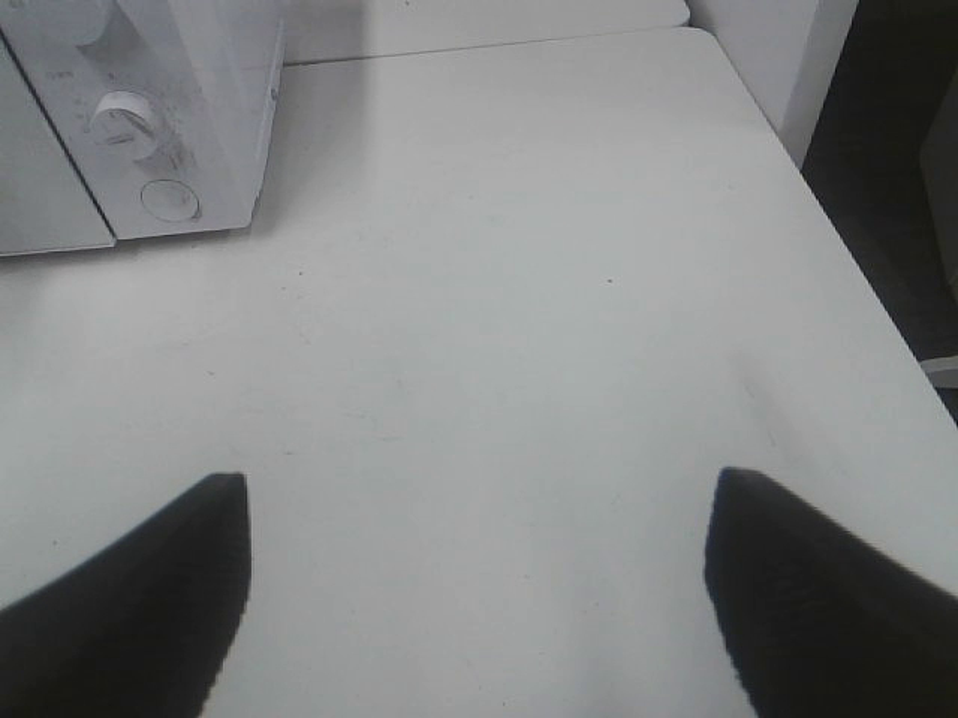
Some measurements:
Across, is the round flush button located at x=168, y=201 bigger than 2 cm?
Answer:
yes
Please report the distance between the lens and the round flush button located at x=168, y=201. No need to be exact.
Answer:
Approximately 20 in.
